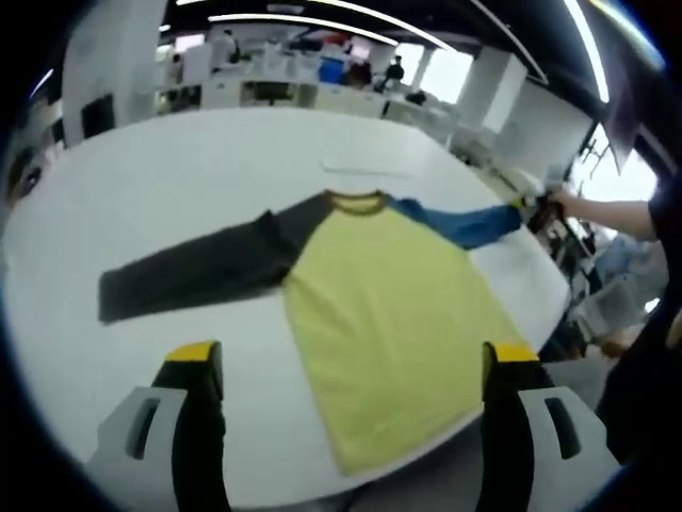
1. Depth difference? the spot at (469, 217) vs. the spot at (189, 271).
Around 11.8 inches.
2. What's the length of the vector from the raglan shirt @ (384, 321) to the spot at (470, 194)?
Around 23.9 inches.
3. The spot at (440, 252) vs the raglan shirt @ (384, 321): is the first one farther from the camera?
Yes.
4. For this image, is the camera closer to the spot at (215, 174) or not, when compared with the spot at (162, 320)?
No.
5. Which is at less depth: the spot at (470, 194) or the spot at (491, 131)?
The spot at (470, 194).
6. If you stretched a string from the spot at (189, 271) straight to the spot at (162, 320), how long would it be?
Around 3.1 inches.
